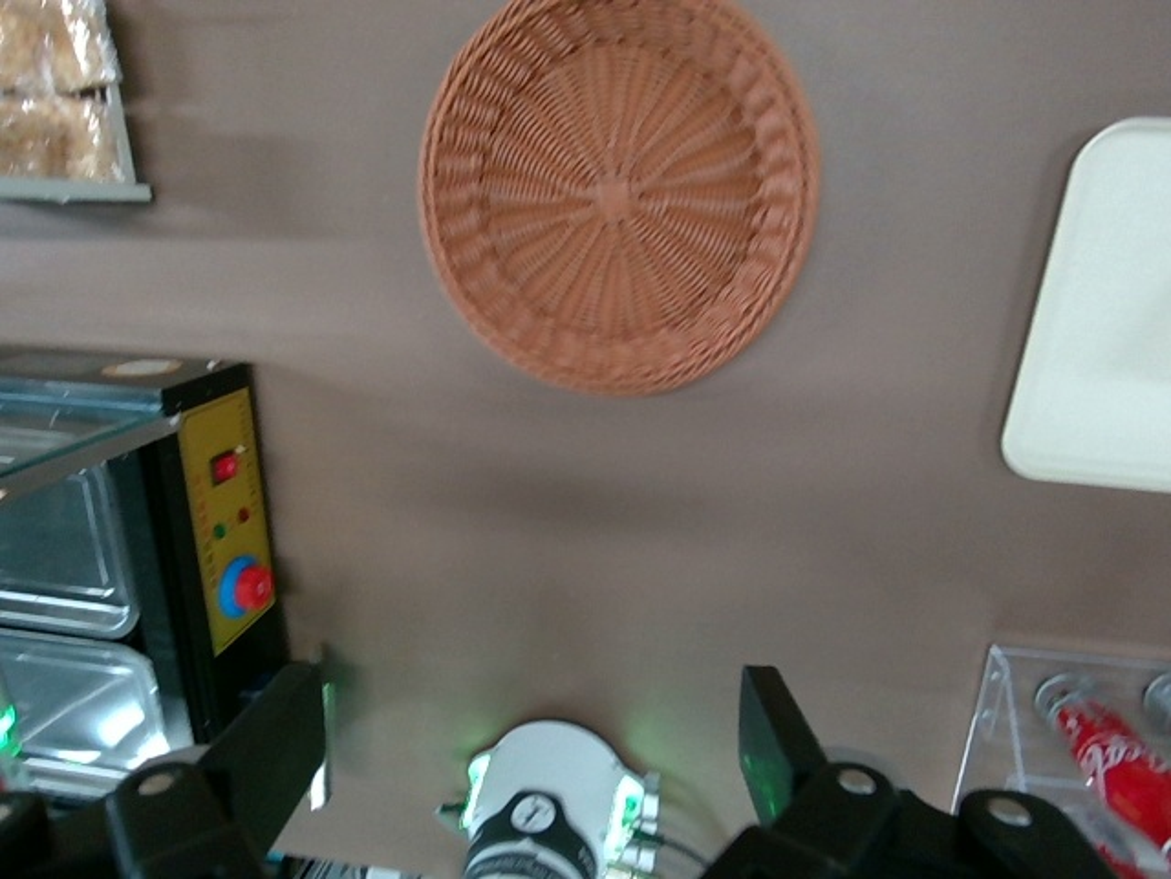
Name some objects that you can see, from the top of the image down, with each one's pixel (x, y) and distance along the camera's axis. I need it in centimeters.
- packaged bread: [83, 57]; 58.3 cm
- packaged bread: [68, 138]; 60.6 cm
- round wicker basket: [619, 196]; 56.1 cm
- white plastic tray: [1091, 405]; 55.4 cm
- clear plastic container: [64, 568]; 61.8 cm
- clear plastic container: [90, 713]; 67.1 cm
- clear plastic bin: [1010, 746]; 65.8 cm
- red soda can: [1126, 773]; 50.6 cm

